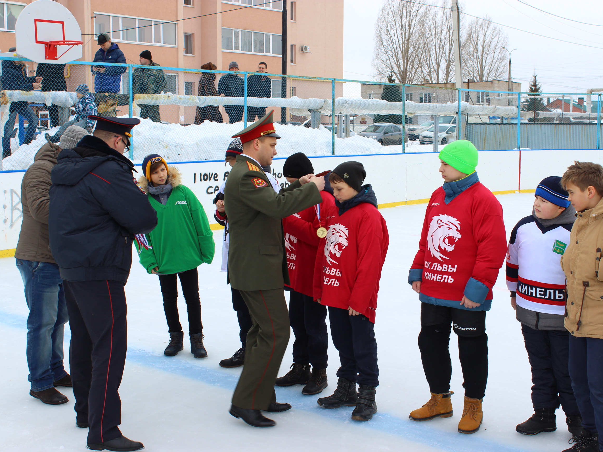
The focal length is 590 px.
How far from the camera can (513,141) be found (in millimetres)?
16250

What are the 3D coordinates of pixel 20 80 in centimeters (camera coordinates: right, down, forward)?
(-392, -202, 829)

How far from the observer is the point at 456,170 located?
3088mm

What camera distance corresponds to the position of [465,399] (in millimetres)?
3128

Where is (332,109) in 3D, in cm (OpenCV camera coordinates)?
(65, -243, 1237)

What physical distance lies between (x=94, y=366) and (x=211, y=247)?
1621 millimetres

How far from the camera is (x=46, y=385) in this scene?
11.5 feet

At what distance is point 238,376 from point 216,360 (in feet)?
1.15

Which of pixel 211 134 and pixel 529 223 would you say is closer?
pixel 529 223

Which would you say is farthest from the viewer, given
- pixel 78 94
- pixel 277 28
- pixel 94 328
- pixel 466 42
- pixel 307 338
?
pixel 466 42

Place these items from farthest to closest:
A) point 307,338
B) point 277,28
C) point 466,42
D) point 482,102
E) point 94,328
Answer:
point 466,42 → point 277,28 → point 482,102 → point 307,338 → point 94,328

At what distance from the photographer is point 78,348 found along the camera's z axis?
3053 mm

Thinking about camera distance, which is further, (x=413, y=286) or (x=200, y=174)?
(x=200, y=174)

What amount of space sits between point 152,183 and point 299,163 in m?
1.27

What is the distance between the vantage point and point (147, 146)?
9.96m

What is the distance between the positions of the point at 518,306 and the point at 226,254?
2.02 m

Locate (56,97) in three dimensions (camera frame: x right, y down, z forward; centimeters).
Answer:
(-357, -187, 868)

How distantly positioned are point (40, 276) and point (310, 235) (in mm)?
1580

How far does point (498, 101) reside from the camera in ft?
67.4

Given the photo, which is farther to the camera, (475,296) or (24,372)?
(24,372)

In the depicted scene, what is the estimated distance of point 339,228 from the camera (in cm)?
332

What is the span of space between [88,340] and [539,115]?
17888mm

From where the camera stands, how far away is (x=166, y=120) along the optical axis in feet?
34.3
